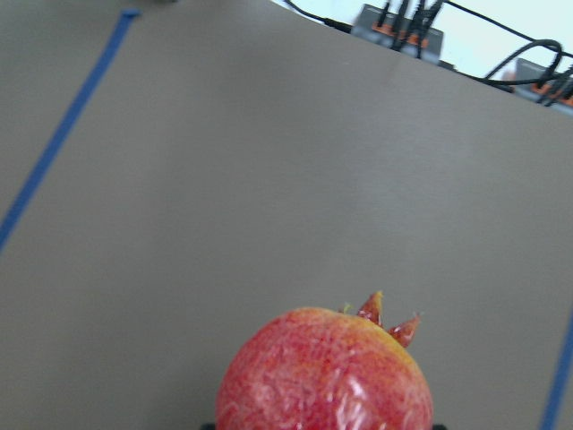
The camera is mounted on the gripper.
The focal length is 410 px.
**Question:** Point (76, 166) is how far from point (317, 231)?
[A] 183 millimetres [B] 129 millimetres
**Answer:** A

**Question:** Point (366, 246) is how far from point (12, 153)?
[A] 268 millimetres [B] 1393 millimetres [C] 464 millimetres [D] 804 millimetres
**Answer:** A

**Question:** Point (489, 375) is how far from point (420, 271)?
[A] 116 millimetres [B] 82 millimetres
**Answer:** B

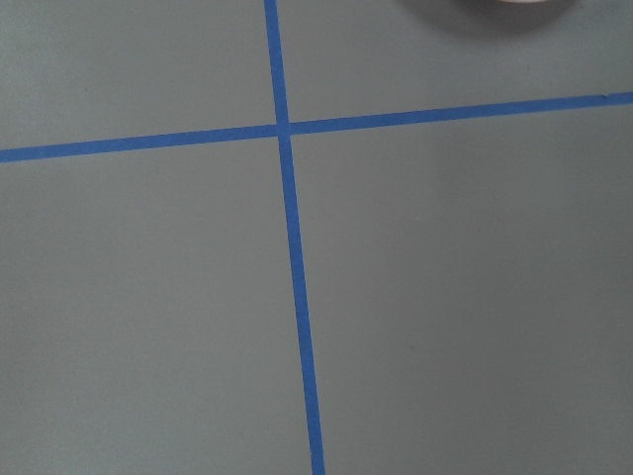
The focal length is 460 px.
**Question:** Point (555, 288) is how far from point (480, 311)?
[A] 235 millimetres [B] 124 millimetres [C] 66 millimetres [D] 35 millimetres
**Answer:** C

**Question:** Point (402, 229) is how far from point (344, 265)?
[A] 238 millimetres [B] 56 millimetres [C] 493 millimetres [D] 115 millimetres
**Answer:** B

**Question:** Point (154, 436) is how far from point (580, 317)?
[A] 1262 millimetres [B] 671 millimetres [C] 357 millimetres
**Answer:** C

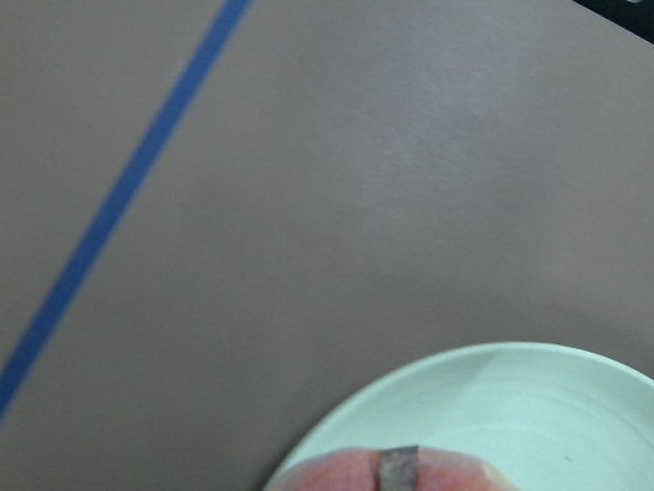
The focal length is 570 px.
**Question:** Point (25, 188) is how far from point (379, 358)?
[A] 168 millimetres [B] 305 millimetres [C] 556 millimetres
**Answer:** A

**Question:** Point (15, 439) is how far from point (32, 208)?
[A] 57 millimetres [B] 96 millimetres [C] 161 millimetres
**Answer:** B

**Question:** Point (59, 280) is how far from point (350, 356)?
[A] 77 millimetres [B] 127 millimetres
**Answer:** B

